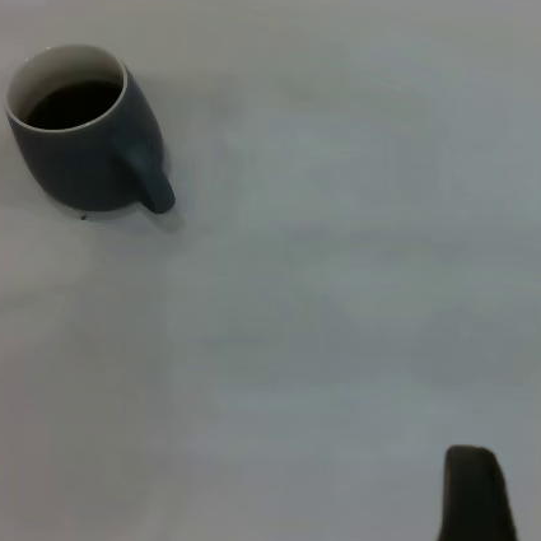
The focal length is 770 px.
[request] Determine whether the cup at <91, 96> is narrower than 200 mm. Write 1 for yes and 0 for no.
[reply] 1
